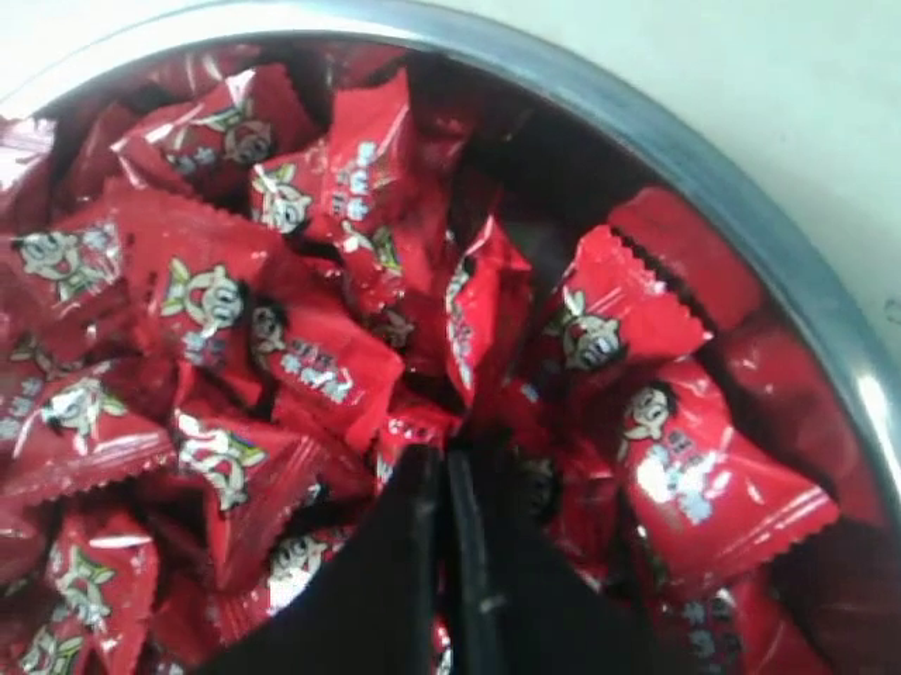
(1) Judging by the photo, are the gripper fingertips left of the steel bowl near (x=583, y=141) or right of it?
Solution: Left
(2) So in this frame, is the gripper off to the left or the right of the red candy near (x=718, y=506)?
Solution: Left
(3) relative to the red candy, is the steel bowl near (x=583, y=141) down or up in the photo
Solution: Up
